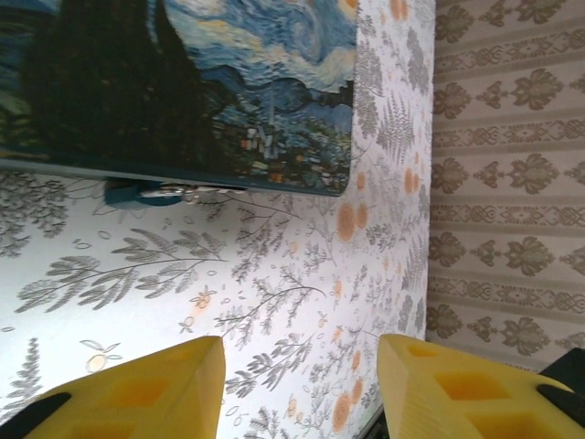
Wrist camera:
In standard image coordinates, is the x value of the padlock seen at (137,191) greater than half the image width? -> no
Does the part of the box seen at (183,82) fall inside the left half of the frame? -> yes
